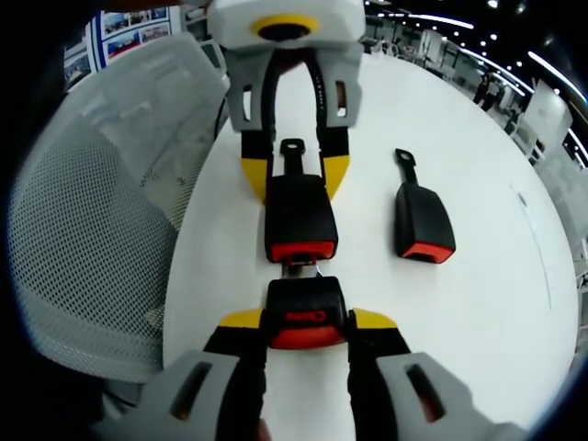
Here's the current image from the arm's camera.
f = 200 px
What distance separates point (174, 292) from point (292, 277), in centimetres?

About 10.0 cm

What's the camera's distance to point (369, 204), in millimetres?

About 178 mm

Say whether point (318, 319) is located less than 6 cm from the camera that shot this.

No

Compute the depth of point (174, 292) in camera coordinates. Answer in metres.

About 0.128 m

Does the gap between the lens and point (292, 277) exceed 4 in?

Yes

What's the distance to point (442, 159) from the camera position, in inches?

About 9.1 in

